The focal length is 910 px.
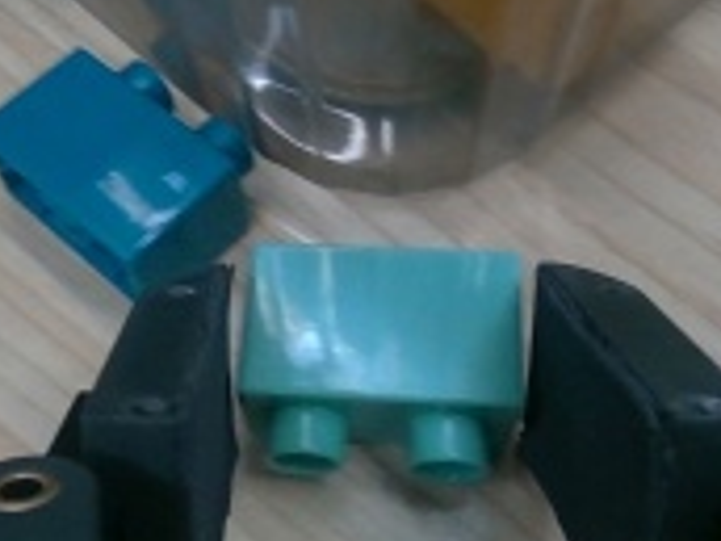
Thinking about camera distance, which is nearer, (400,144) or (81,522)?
(81,522)

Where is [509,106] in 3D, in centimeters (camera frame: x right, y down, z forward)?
(1.9, -2.1, 11.9)

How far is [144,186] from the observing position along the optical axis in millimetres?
112

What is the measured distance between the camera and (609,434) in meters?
0.076

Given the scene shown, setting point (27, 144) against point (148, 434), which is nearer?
point (148, 434)

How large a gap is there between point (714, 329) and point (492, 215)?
3.2 centimetres

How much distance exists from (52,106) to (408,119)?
0.047 metres

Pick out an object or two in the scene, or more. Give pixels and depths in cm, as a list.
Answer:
- blue brick (102, 169): 11.4 cm
- mint-green brick (379, 333): 8.8 cm

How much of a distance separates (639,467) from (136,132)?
7.5cm

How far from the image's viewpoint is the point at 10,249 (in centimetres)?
12.5

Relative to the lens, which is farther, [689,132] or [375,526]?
[689,132]

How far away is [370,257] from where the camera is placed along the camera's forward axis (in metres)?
0.091

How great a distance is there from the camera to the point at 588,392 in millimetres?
79

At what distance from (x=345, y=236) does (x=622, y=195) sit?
0.128ft

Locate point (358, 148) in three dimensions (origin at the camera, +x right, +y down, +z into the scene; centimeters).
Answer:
(0.0, -1.6, 11.8)

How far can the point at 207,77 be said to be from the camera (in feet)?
0.385

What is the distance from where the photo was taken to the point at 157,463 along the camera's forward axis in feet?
0.223

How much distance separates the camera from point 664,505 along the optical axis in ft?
0.229
